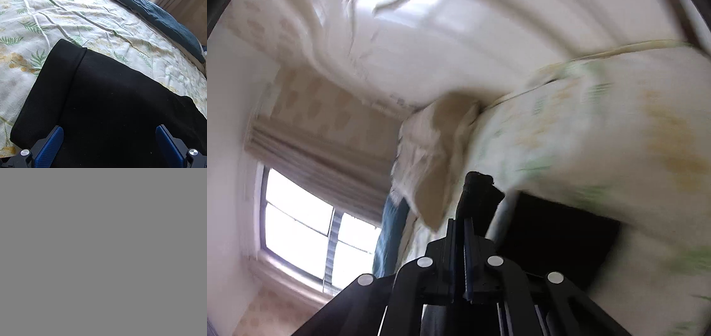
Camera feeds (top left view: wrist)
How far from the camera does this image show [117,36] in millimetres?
314

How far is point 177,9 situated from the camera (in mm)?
1167

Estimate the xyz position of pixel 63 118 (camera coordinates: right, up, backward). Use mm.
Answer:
(-39, -33, -115)

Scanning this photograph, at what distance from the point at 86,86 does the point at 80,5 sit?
341 millimetres

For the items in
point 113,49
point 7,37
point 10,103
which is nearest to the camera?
point 10,103

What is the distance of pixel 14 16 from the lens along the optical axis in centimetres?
17.8

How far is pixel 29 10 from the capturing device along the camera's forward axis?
21.4cm

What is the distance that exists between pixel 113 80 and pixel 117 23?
31.2 cm

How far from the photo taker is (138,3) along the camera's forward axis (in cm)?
61.9

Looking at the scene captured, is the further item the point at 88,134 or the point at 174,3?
the point at 174,3

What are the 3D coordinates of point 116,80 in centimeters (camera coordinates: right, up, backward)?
(1.6, 0.4, -14.8)

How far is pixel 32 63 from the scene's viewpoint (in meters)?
0.149

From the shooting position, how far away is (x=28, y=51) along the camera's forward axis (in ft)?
0.513

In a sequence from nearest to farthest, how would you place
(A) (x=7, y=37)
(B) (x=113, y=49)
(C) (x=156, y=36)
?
(A) (x=7, y=37), (B) (x=113, y=49), (C) (x=156, y=36)

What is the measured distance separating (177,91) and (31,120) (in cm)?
34.9

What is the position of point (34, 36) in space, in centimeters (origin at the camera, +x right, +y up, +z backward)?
(-11.4, 8.0, -17.7)

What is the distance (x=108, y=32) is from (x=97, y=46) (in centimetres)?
8.7

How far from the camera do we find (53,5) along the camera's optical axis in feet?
0.893

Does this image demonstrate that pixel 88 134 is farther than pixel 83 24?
No

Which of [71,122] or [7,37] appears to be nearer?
[71,122]

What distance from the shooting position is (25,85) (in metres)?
0.128

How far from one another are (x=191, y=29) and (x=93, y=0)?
4.887 feet

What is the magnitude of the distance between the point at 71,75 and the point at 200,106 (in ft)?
1.500
